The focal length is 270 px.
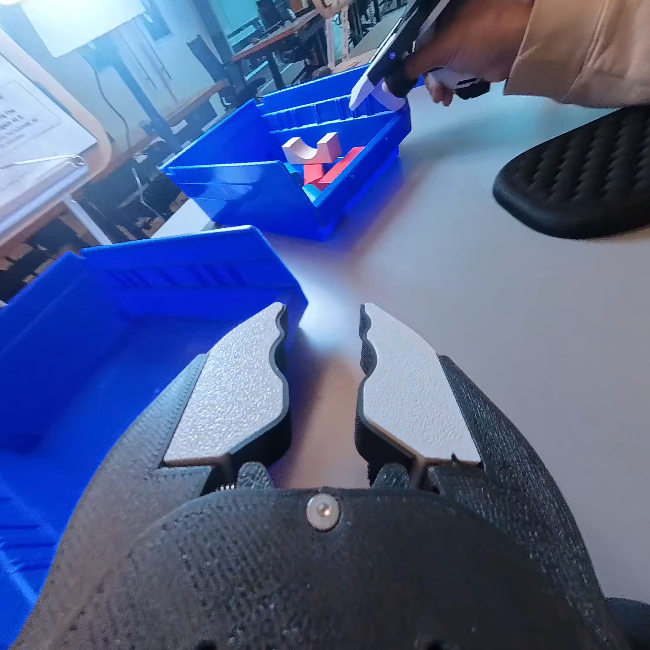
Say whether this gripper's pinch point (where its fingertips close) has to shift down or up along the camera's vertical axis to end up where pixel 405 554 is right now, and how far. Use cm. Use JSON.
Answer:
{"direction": "down", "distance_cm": 4.6}

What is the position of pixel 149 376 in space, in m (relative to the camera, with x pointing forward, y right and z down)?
(0.291, -0.187, 0.055)

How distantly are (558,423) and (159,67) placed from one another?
6207mm

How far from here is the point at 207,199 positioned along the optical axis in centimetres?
40.4

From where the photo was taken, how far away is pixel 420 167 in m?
0.348

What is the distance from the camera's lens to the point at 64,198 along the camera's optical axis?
0.355m

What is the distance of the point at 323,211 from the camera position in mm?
296

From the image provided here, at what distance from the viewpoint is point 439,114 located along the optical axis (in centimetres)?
41.5

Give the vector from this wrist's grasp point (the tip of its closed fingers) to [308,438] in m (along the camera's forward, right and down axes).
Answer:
(0.049, -0.011, 0.089)

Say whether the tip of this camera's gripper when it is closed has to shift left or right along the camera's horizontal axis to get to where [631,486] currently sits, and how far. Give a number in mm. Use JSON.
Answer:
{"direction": "right", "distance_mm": 142}

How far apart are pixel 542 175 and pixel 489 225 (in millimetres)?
55

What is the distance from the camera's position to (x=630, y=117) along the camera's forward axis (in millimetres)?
238

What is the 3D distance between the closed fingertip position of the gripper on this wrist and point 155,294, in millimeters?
249

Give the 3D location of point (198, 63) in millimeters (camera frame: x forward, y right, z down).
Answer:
(4462, -2074, -4279)

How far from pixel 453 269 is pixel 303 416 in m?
0.175

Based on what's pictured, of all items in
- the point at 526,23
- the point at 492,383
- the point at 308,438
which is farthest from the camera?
the point at 526,23

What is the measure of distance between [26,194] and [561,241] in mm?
515

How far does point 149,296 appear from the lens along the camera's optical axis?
0.315m

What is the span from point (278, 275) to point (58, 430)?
30.0 cm

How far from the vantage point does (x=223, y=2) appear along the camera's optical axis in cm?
447.5

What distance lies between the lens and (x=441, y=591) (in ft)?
0.134

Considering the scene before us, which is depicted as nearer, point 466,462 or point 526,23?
point 466,462

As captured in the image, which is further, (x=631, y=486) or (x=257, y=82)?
(x=257, y=82)

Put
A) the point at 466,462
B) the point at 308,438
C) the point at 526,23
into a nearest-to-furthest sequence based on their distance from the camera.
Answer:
the point at 466,462 < the point at 308,438 < the point at 526,23

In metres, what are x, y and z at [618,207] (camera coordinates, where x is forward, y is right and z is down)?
(0.193, 0.207, -0.083)

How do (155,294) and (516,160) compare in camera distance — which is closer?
(516,160)

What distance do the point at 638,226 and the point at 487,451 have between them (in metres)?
0.250
